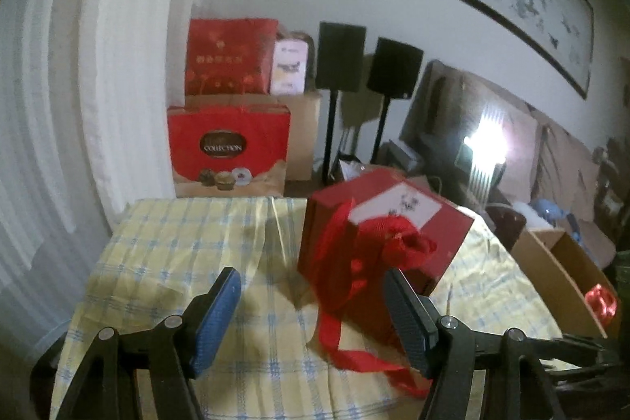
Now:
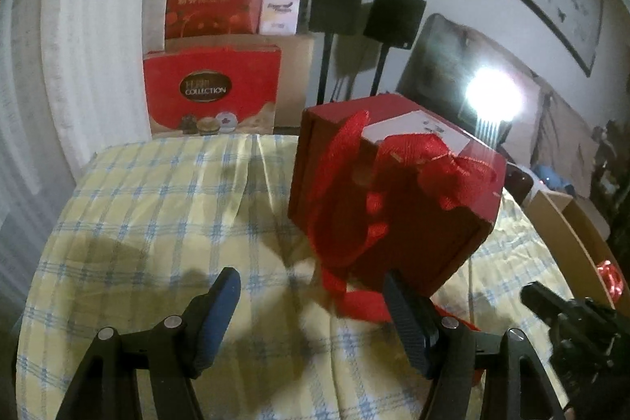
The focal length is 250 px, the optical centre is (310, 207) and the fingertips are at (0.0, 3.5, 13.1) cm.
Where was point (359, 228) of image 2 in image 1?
[347, 283]
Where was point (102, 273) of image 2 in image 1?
[147, 309]
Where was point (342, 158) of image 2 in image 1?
[334, 234]
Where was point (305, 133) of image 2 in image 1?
[311, 214]
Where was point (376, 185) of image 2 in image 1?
[357, 253]
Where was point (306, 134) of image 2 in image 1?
[311, 212]
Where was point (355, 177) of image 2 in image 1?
[343, 248]
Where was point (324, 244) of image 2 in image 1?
[323, 293]
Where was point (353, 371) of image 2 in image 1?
[344, 383]
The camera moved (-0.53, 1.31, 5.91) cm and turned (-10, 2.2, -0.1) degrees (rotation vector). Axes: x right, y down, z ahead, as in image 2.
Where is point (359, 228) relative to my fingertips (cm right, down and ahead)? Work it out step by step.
Same point in image 1: (347, 283)
Lens distortion: small
Corrected for the turn = (347, 283) rotated by (10, -2.2, 0.1) degrees = (336, 237)
Disparity in x = 336 - 359 = -23 px
Pixels from centre = 336 - 310 = 26 px
Depth = (focal length * move right - pixels from centre * move ahead) / disparity = (250 * (-0.53) - 26 * 5.91) / (-23) = (-132.5 - 153.66) / (-23) = -286.16 / (-23) = 12.4 cm
Right of the camera = (x - centre x) * depth / focal length = (359 - 310) * 12.4 / 250 = 2.4 cm
Down from the camera = (y - centre y) * depth / focal length = (228 - 207) * 12.4 / 250 = 1.0 cm
From the fingertips = (right, down, depth) - fingertips = (2.4, 1.0, 12.4) - (0.0, 3.5, 13.1) = (2.4, -2.5, -0.7) cm
Would closing now pinch that exact spot? no
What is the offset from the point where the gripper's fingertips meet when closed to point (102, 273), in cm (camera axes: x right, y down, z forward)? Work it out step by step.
Same point in image 1: (147, 309)
Lens distortion: too large to triangulate
Estimated depth ~ 13.3 cm
Right of the camera ~ -15.5 cm
Down from the camera ~ 5.0 cm
From the fingertips = (right, down, depth) - fingertips = (-15.5, 5.0, 13.3) - (0.0, 3.5, 13.1) = (-15.5, 1.5, 0.2) cm
Would closing now pinch that exact spot? no
